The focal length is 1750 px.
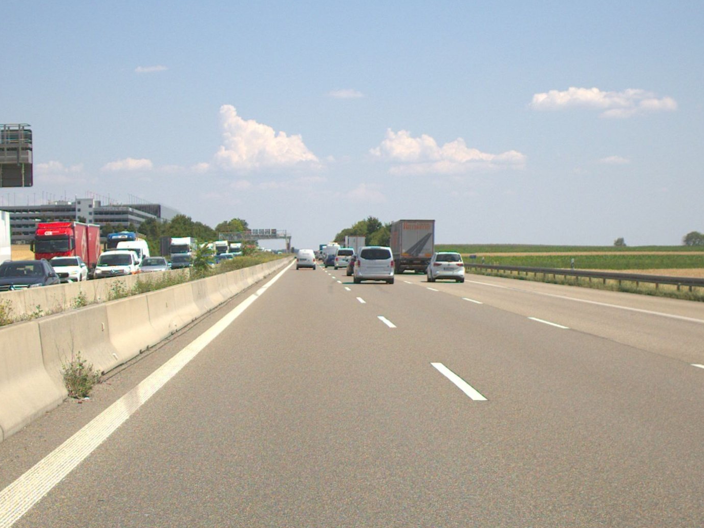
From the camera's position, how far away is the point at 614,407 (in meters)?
17.6

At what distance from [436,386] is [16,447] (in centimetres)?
731

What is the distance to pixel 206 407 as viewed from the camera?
56.0 feet

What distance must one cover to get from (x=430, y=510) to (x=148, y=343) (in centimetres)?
1552

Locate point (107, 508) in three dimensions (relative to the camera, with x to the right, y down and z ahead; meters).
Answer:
(-1.45, 1.44, 10.36)

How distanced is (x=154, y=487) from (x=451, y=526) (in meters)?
2.41

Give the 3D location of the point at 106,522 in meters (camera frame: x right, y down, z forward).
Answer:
(-1.38, 1.45, 9.84)

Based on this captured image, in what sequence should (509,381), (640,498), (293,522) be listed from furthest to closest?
(509,381) → (640,498) → (293,522)

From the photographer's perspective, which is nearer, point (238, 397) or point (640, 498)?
point (640, 498)

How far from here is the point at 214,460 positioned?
12.7m

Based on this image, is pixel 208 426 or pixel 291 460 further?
pixel 208 426

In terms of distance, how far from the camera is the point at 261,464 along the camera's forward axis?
12484 mm

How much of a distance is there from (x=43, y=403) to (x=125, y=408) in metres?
1.41

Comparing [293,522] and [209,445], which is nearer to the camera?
[293,522]

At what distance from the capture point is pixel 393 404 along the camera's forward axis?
57.0 feet

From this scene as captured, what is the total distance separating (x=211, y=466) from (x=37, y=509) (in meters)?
2.39

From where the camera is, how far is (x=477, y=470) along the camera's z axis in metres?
12.3

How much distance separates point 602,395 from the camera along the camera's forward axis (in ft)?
62.7

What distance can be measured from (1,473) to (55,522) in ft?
7.25

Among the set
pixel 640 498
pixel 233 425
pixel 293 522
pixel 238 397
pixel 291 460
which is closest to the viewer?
pixel 293 522

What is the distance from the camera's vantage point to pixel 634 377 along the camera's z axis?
21684mm

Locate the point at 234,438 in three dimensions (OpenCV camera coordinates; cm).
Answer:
(-96, 141, 1422)

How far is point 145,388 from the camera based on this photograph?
751 inches
